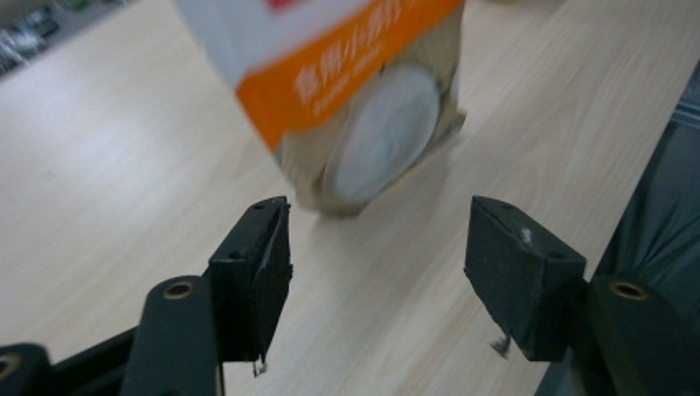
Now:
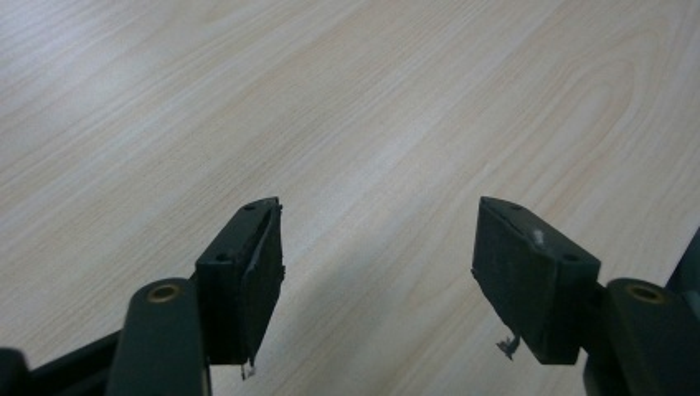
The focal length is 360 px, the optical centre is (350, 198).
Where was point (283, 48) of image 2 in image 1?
[291, 185]
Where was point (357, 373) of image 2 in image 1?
out of view
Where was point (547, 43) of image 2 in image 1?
[477, 156]
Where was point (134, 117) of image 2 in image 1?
[198, 249]
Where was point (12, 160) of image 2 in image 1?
[125, 289]
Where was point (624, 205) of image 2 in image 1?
hidden
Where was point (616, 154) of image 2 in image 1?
hidden
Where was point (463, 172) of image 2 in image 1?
[421, 264]
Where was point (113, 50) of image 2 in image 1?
[179, 201]
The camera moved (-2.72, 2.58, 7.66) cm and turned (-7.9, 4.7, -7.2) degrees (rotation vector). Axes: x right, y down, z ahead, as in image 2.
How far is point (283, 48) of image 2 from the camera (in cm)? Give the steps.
Match in image 1: (291, 185)
Lens distortion: small
Without the rotation = (291, 185) rotated by (7.9, -4.7, 7.2) degrees = (264, 125)
Parallax in y = 125 − 48 = 77 px
Pixels from centre = 125 − 198 = -73 px
Depth = (focal length × move down − pixels from centre × move ahead) / parallax = (360 × 2.58 − (-73) × 7.66) / 77 = (928.8 − (-559.18)) / 77 = 1487.98 / 77 = 19.3 cm
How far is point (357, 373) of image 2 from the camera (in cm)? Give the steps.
Match in image 1: out of view, so can't triangulate
Depth by eye ≈ 12.5 cm
